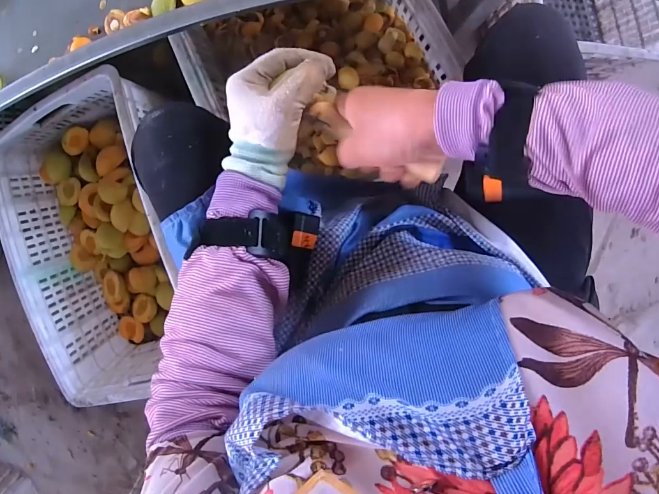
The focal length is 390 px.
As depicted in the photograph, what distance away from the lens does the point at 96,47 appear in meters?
0.32

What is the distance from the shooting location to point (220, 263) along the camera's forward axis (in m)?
0.29

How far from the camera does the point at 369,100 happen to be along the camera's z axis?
25.6cm

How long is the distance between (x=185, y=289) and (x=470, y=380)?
223 mm

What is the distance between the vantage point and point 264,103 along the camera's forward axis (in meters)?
0.27

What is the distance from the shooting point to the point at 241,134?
295mm

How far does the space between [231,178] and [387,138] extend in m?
0.13

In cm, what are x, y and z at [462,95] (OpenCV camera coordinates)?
(8.0, -9.0, 21.4)

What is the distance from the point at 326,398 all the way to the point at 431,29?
0.49 metres

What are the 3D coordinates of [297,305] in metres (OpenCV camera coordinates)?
(-0.030, 0.054, 0.364)

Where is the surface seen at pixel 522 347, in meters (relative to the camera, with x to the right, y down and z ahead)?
(0.097, 0.052, 0.177)

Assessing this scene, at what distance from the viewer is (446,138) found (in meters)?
0.23

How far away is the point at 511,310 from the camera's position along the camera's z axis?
8.09 inches

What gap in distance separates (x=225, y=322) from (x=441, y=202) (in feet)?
0.79

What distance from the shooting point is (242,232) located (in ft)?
0.97

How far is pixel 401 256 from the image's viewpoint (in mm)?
337
